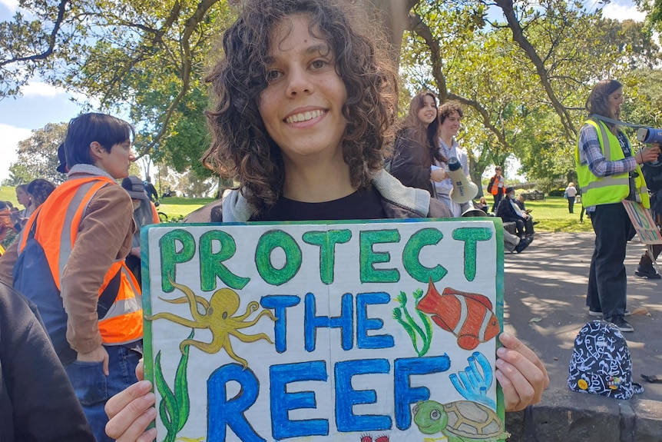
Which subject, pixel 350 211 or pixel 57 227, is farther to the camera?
pixel 57 227

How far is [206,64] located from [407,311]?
4.00 ft

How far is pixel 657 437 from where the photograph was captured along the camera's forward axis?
2.58 m

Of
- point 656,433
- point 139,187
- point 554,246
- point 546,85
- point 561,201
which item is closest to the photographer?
point 656,433

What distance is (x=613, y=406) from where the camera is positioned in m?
2.70

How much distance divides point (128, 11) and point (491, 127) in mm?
7065

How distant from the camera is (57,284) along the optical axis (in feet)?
6.71

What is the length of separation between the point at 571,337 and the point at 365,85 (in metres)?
3.46

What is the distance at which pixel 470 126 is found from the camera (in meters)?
13.9

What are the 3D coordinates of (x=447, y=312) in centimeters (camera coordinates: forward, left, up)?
(114, -28, -22)

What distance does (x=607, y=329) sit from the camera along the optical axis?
9.30 feet

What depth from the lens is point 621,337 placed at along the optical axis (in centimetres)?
282

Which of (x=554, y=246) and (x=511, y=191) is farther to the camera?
(x=511, y=191)

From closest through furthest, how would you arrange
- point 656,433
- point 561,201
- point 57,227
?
point 57,227
point 656,433
point 561,201

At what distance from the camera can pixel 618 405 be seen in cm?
271

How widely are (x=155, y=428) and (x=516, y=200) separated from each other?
1645 centimetres

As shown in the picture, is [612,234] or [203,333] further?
[612,234]

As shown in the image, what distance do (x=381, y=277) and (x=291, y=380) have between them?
319 millimetres

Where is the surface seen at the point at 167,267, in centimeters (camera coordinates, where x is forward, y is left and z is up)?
(110, 38, -11)

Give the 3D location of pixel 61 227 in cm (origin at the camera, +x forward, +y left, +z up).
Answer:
(208, 117, -3)

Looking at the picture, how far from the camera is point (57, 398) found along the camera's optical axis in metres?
1.03

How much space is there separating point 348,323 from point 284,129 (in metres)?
0.57

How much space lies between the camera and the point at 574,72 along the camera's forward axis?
9.11 m
